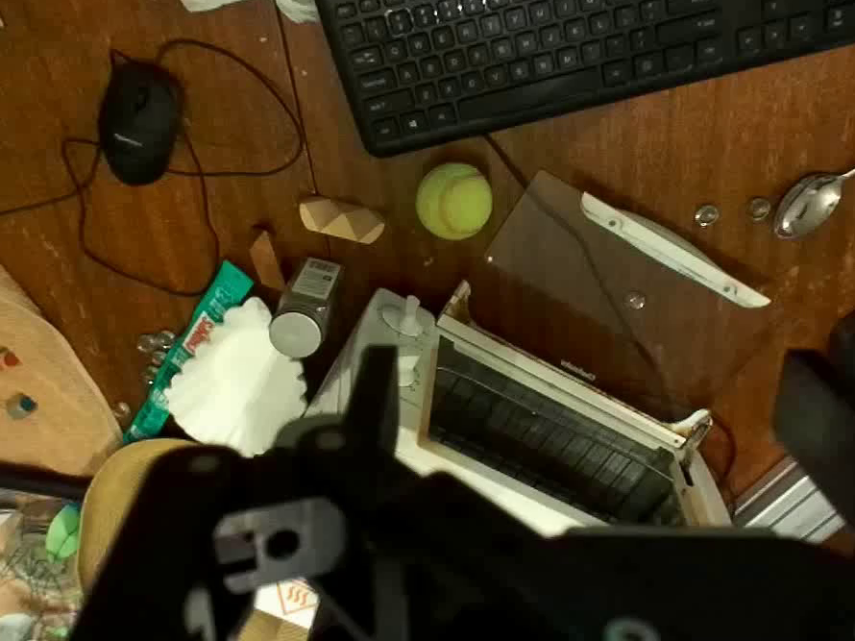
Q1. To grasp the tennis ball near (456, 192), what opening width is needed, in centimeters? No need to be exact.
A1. About 6 cm.

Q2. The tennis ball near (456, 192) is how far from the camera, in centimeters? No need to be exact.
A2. 56 cm.

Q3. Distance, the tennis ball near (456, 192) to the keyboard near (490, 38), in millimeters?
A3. Looks like 120 mm.

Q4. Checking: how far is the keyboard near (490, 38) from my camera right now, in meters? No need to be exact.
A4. Around 0.54 m.

